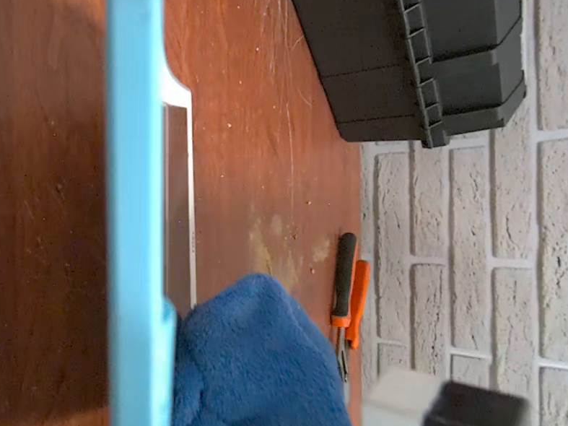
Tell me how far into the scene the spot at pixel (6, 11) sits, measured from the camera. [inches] Approx. 7.8 in.
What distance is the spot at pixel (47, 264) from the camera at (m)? Approx. 0.219 m.
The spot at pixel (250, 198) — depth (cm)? Approx. 42.1 cm.
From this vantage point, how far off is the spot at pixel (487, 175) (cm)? Approx. 72.6 cm.
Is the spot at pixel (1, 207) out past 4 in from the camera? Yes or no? Yes.
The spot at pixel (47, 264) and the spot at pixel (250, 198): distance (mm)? Approx. 222 mm.
